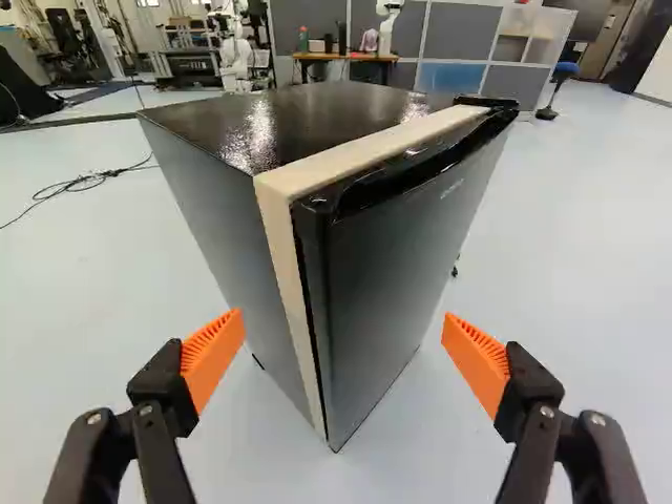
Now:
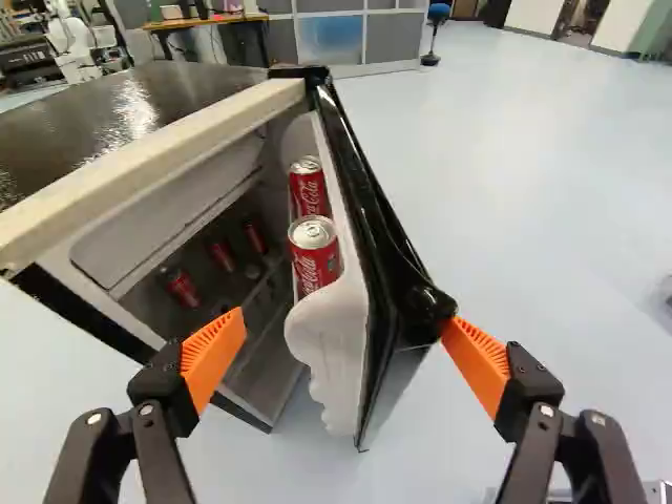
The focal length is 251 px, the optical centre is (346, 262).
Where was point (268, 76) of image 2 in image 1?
[455, 102]
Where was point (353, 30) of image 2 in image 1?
[472, 78]
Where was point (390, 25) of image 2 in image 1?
[511, 77]
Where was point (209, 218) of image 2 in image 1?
hidden
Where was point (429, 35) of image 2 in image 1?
[551, 91]
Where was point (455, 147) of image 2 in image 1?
[567, 205]
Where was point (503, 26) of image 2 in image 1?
[632, 92]
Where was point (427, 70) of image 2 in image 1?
[541, 124]
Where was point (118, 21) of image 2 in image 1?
[272, 47]
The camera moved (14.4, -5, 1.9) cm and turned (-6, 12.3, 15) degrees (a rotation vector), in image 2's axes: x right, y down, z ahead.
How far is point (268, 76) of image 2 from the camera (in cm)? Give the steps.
Same point in image 1: (455, 102)
Lens distortion: small
With the camera's turn undone = (455, 102) rotated by (6, -12.3, -15) degrees = (354, 55)
Parallax in x = 354 - 268 = 86 px
Pixels from centre = 354 - 346 = 8 px
Depth = (focal length * move right - pixels from centre * move ahead) / parallax = (251 * 14.4 - 8 * 1.9) / 86 = (3614.4 - 15.2) / 86 = 3599.2 / 86 = 41.9 cm
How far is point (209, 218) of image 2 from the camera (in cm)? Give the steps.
Same point in image 1: hidden, so can't triangulate
Depth by eye ~ 43.0 cm
